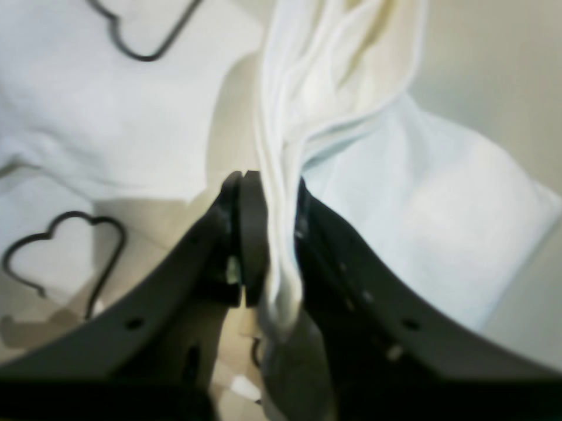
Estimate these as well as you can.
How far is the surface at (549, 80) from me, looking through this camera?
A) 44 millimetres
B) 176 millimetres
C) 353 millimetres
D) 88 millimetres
B
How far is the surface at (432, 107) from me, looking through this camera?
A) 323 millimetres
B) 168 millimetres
B
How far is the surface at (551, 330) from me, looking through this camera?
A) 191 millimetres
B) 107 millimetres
A
